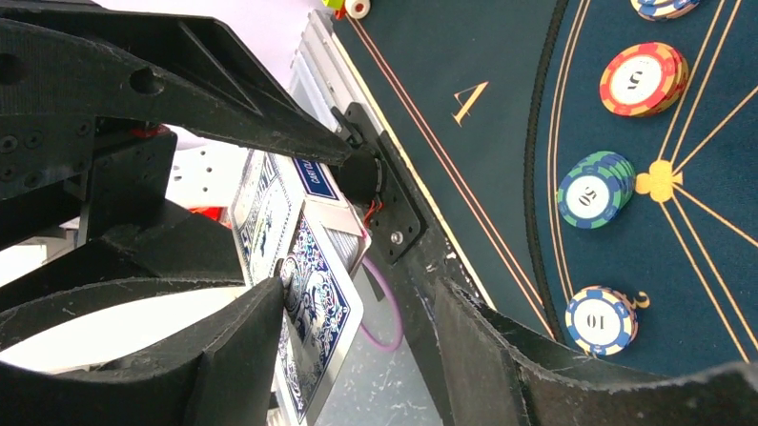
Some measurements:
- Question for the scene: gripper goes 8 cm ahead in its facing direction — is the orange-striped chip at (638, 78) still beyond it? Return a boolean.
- true
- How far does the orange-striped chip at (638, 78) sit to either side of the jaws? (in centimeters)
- right 16.1 cm
